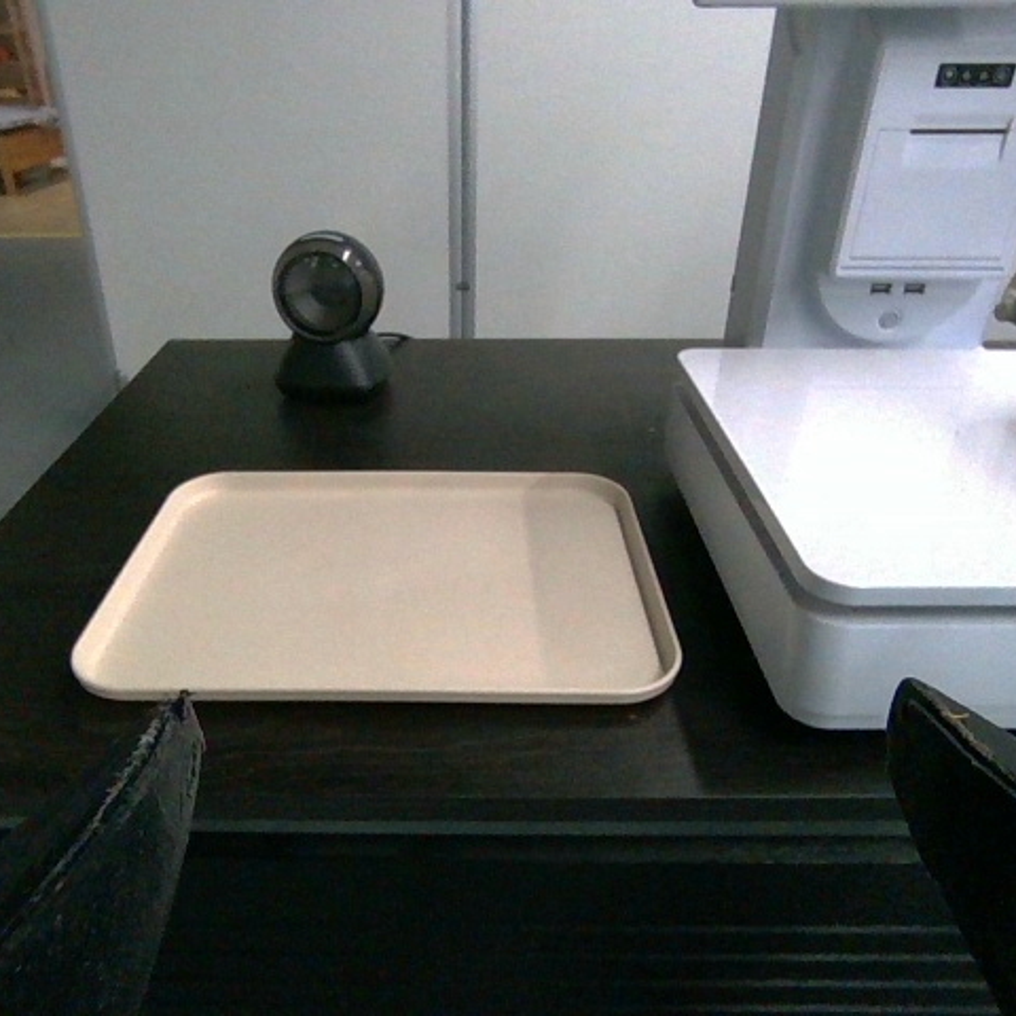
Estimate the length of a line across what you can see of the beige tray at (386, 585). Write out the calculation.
Actual span ≈ 30.6 cm
Edge pixels: (116, 583), (660, 589)
Span in pixels = √((660 − 116)² + (589 − 583)²) = 544 px
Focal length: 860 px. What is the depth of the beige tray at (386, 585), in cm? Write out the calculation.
Depth = focal length × actual span / span in pixels = 860 × 30.6 / 544 = 48.4 cm
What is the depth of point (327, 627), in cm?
46.3
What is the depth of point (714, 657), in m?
0.439
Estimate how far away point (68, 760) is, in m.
0.386
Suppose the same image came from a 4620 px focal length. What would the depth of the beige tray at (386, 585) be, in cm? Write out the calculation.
Depth = focal length × actual span / span in pixels = 4620 × 30.6 / 544 = 259.9 cm
